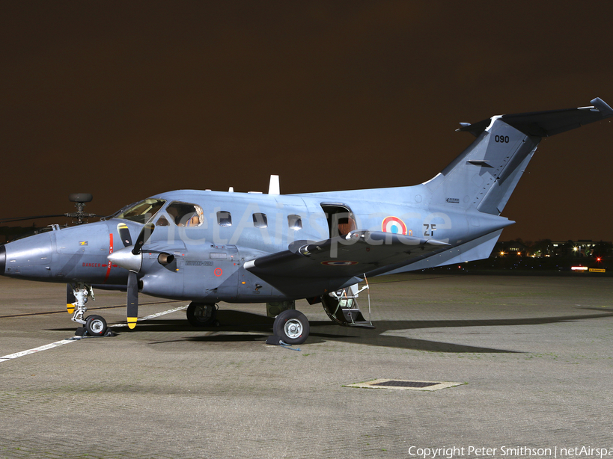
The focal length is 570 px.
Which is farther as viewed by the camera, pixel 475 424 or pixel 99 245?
pixel 99 245

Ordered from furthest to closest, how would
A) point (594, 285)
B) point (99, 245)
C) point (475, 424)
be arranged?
point (594, 285)
point (99, 245)
point (475, 424)

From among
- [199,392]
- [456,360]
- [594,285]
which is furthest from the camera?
[594,285]

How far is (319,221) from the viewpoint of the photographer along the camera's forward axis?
48.6ft

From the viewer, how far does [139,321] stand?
17.6m

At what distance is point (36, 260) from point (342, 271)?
6.92 metres

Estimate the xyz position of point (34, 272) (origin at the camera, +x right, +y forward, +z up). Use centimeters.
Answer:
(-611, 1269, -97)

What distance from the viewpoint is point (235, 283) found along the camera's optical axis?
12710 mm

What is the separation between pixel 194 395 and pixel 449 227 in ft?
32.9

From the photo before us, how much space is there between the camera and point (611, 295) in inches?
1161

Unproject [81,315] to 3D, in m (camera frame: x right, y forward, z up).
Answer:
(-5.52, 13.93, -2.11)

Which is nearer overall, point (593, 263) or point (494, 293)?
point (494, 293)

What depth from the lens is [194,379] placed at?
29.5 feet

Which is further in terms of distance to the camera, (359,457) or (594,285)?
(594,285)

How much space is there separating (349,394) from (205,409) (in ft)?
6.83

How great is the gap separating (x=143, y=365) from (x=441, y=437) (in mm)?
6025

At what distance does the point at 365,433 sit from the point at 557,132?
1312cm

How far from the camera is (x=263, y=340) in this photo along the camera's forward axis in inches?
549

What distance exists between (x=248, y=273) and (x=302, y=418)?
6.36 m

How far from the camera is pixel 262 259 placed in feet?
41.2

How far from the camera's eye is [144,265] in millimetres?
12124

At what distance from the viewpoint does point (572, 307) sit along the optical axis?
2272 centimetres

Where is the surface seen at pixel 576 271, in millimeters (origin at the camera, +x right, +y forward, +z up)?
(29775, 63343, -4666)
